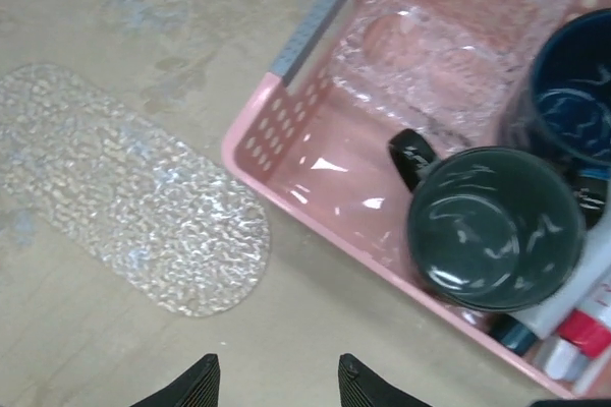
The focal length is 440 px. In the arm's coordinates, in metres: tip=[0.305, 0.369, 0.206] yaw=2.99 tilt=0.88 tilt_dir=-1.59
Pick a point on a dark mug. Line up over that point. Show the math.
Dark mug: pixel (495, 219)
Going straight down, the gripper lands at: (320, 332)
Offset right in the image: about 0.108 m
Offset up in the image: about 0.068 m
Image right, in the arm's axes = (cos(yaw), sin(yaw)) = (cos(2.99), sin(2.99)) = (-0.989, 0.151)
Image up, in the arm's axes = (-sin(yaw), cos(yaw)) = (-0.151, -0.989)
Move = offset right * image right + offset up * image up = 0.108 * (-0.989, 0.151) + 0.068 * (-0.151, -0.989) = (-0.117, -0.051) m
Goal = tip + move = (0.305, 0.369) + (-0.117, -0.051) = (0.188, 0.318) m
Length of the move = sqrt((-0.117)^2 + (-0.051)^2) = 0.128 m
Lined up before the move (within 0.02 m)? 0.128 >= 0.02, so no
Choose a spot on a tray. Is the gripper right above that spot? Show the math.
Tray: pixel (321, 117)
Going straight down, the gripper lands at: (320, 332)
Offset right in the image: about 0.004 m
Offset up in the image: about 0.165 m
Image right, in the arm's axes = (cos(yaw), sin(yaw)) = (cos(2.99), sin(2.99)) = (-0.989, 0.151)
Image up, in the arm's axes = (-sin(yaw), cos(yaw)) = (-0.151, -0.989)
Move = offset right * image right + offset up * image up = 0.004 * (-0.989, 0.151) + 0.165 * (-0.151, -0.989) = (-0.029, -0.163) m
Goal = tip + move = (0.305, 0.369) + (-0.029, -0.163) = (0.276, 0.206) m
Length of the move = sqrt((-0.029)^2 + (-0.163)^2) = 0.166 m
Lined up (within 0.02 m)? 0.166 >= 0.02, so no
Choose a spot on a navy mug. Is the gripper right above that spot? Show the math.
Navy mug: pixel (609, 106)
Going straight down, the gripper lands at: (320, 332)
Offset right in the image: about 0.193 m
Offset up in the image: about 0.146 m
Image right, in the arm's axes = (cos(yaw), sin(yaw)) = (cos(2.99), sin(2.99)) = (-0.989, 0.151)
Image up, in the arm's axes = (-sin(yaw), cos(yaw)) = (-0.151, -0.989)
Move = offset right * image right + offset up * image up = 0.193 * (-0.989, 0.151) + 0.146 * (-0.151, -0.989) = (-0.213, -0.115) m
Goal = tip + move = (0.305, 0.369) + (-0.213, -0.115) = (0.092, 0.254) m
Length of the move = sqrt((-0.213)^2 + (-0.115)^2) = 0.242 m
Lined up (within 0.02 m)? 0.242 >= 0.02, so no
